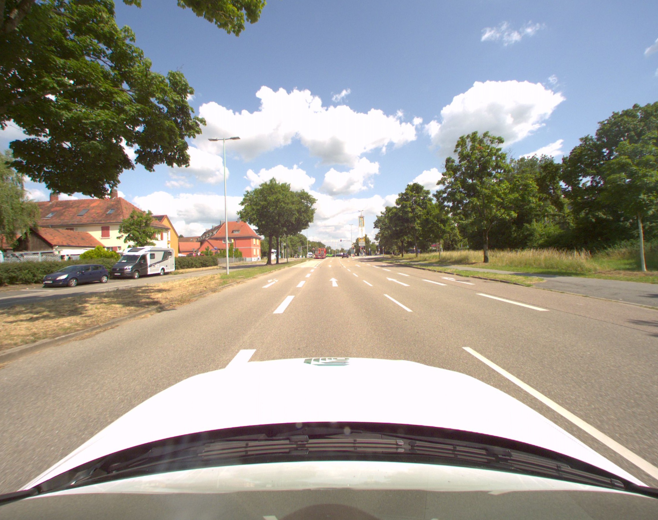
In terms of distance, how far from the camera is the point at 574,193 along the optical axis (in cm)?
2961

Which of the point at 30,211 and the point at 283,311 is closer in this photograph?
the point at 283,311

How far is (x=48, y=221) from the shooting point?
119 ft

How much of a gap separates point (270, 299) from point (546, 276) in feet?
48.3

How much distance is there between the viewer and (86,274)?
19.6m

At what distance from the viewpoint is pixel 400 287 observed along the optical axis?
495 inches

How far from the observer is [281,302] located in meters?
8.72

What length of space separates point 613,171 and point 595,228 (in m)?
18.2

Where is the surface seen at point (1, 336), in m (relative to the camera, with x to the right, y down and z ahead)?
(-5.67, 1.30, 4.74)

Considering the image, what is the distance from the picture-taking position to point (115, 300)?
856 cm

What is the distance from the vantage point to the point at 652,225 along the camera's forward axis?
2384 centimetres

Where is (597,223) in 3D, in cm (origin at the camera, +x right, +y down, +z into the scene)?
(2689, -361, 2851)

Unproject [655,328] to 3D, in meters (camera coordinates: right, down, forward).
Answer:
(6.33, 1.31, 5.61)

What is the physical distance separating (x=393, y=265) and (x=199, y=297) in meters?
26.0

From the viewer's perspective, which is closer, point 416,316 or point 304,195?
point 416,316

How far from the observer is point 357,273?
21229 millimetres

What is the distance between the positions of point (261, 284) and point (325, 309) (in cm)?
751

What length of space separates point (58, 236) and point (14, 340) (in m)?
37.4

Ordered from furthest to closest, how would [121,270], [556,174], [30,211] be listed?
[556,174] > [30,211] > [121,270]

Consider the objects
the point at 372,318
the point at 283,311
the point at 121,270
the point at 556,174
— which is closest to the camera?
the point at 372,318

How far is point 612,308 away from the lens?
7.55 meters

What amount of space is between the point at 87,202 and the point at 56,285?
2959 centimetres

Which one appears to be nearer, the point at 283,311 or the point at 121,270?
the point at 283,311
